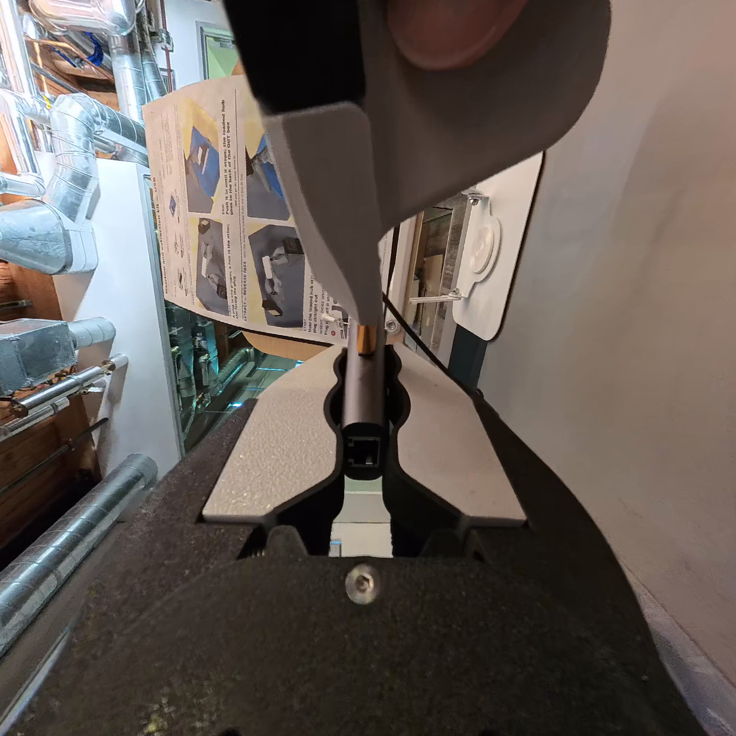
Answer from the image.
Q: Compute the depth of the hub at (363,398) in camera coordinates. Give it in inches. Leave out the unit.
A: 3.5
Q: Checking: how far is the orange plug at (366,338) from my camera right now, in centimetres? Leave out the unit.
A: 10.2
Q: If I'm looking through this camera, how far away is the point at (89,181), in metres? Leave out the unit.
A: 2.106
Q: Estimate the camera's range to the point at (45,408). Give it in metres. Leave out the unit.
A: 2.161
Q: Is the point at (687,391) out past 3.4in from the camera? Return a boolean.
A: True
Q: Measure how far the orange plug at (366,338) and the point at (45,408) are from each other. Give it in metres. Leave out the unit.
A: 3.067
